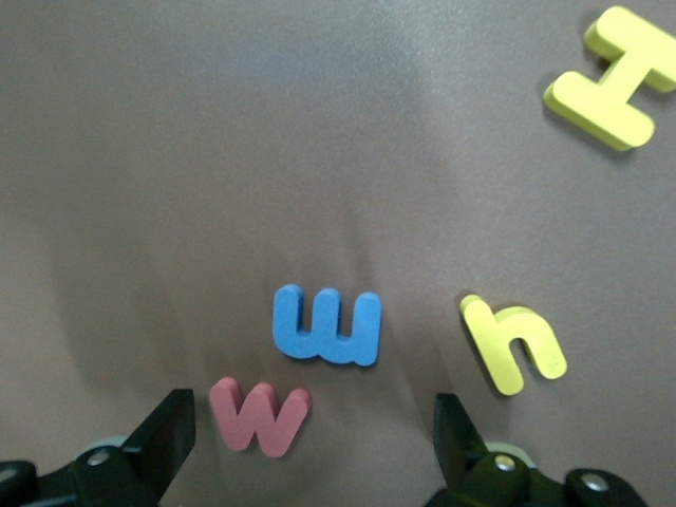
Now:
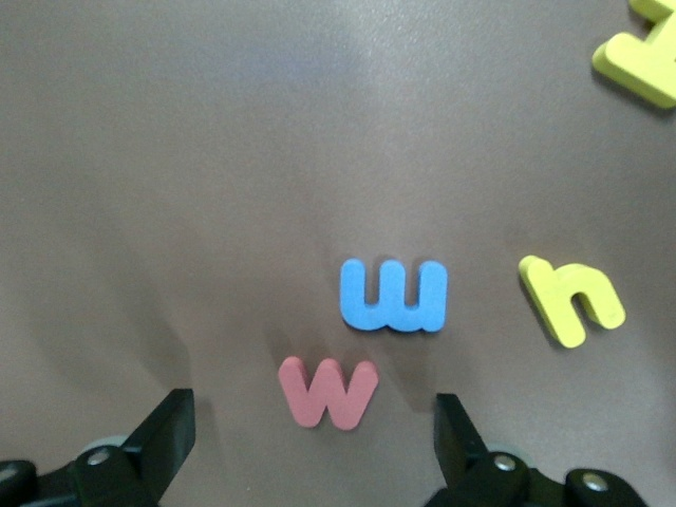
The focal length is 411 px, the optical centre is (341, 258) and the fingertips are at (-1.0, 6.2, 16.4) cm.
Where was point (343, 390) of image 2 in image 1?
[272, 417]
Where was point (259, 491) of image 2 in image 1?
out of view
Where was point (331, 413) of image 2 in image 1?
[259, 439]
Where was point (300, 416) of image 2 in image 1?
[229, 439]
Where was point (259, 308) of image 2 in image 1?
[198, 327]
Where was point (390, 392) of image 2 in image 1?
[321, 423]
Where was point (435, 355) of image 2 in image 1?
[368, 389]
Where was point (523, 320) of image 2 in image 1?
[460, 361]
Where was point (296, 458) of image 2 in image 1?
[225, 481]
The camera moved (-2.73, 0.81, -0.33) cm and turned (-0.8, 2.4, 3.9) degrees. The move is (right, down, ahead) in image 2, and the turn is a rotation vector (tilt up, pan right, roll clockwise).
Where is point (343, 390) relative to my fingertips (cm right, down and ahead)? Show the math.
Match in image 1: (272, 417)
Lens distortion: small
Without the rotation = (272, 417) rotated by (0.8, -2.4, -3.9) degrees = (265, 416)
Disparity in x = 265 - 343 = -78 px
Pixels from centre = 265 - 341 = -76 px
Depth = (focal length * move right - pixels from centre * move ahead) / disparity = (411 * (-2.73) - (-76) * (-0.33)) / (-78) = (-1122.03 - 25.08) / (-78) = -1147.11 / (-78) = 14.7 cm
Right of the camera = (x - centre x) * depth / focal length = (343 - 341) * 14.7 / 411 = 0.1 cm
Down from the camera = (y - centre y) * depth / focal length = (390 - 258) * 14.7 / 411 = 4.7 cm
From the fingertips = (right, down, depth) - fingertips = (0.1, 4.7, 14.7) - (-1.0, 6.2, 16.4) = (1.1, -1.5, -1.7) cm
Between the fingers? maybe
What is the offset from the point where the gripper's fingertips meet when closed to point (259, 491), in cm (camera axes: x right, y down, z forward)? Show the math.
Match in image 1: out of view, so can't triangulate
Estimated depth ~ 16.1 cm
Right of the camera ~ -3.2 cm
Down from the camera ~ 9.3 cm
From the fingertips = (right, down, depth) - fingertips = (-3.2, 9.3, 16.1) - (-1.0, 6.2, 16.4) = (-2.2, 3.1, -0.3) cm
Between the fingers? no
